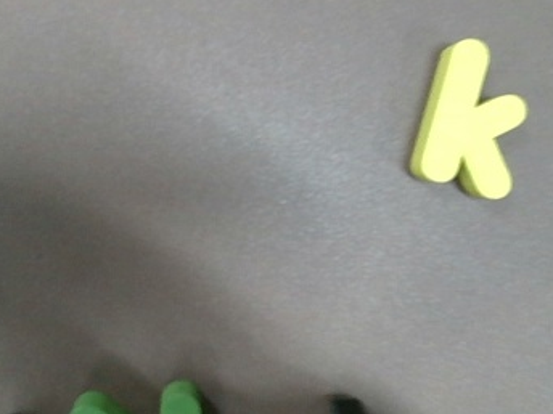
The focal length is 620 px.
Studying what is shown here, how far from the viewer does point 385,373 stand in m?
0.151

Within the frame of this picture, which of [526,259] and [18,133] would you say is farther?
[526,259]

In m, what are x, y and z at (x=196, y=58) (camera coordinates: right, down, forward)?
(-0.018, -0.034, 0.140)

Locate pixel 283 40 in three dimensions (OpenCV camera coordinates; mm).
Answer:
(2, -39, 144)

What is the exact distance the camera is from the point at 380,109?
0.148m

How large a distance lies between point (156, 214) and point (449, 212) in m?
0.069

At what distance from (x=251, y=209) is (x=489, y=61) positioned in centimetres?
6.7

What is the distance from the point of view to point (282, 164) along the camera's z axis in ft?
0.475

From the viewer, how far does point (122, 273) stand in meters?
0.140

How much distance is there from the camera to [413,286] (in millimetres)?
151

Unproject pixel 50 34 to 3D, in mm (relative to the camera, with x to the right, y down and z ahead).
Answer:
(-51, -39, 135)

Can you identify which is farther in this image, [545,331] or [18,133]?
[545,331]

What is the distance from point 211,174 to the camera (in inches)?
5.60

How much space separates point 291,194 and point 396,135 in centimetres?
2.9

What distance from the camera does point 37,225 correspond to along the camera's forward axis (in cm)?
13.6

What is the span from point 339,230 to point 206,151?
36 millimetres

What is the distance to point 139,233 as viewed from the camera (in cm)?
14.0

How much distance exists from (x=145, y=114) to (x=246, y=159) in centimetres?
2.5

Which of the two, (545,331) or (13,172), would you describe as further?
(545,331)

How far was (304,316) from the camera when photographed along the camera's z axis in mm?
147

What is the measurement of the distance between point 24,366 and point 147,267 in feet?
0.117
